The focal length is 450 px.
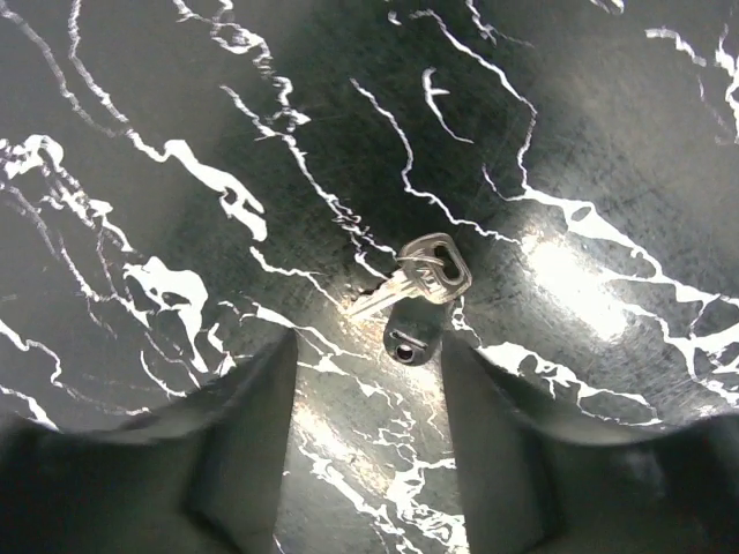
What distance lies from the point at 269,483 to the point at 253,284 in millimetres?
90

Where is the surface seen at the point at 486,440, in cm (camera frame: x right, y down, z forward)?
(2.5, 3.5, 10.0)

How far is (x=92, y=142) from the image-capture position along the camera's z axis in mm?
181

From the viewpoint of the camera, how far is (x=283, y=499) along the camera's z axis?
0.744 feet

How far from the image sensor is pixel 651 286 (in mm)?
159

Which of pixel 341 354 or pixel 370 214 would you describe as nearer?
pixel 370 214

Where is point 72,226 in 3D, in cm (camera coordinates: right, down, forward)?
(-13.2, -2.4, 19.6)

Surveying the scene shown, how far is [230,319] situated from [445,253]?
97 millimetres

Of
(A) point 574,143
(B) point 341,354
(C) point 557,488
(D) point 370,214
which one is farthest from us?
(B) point 341,354

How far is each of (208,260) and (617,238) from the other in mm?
157

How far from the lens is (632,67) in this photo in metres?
0.138

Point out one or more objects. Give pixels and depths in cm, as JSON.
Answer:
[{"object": "loose silvery key", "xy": [418, 275], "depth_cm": 17.3}, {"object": "dark-headed key", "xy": [410, 338], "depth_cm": 18.3}]

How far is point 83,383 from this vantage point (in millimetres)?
227

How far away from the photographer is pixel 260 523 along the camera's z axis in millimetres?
109

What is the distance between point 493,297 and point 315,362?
0.080 m

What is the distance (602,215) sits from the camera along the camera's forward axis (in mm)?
154

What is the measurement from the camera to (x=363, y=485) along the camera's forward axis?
214 mm
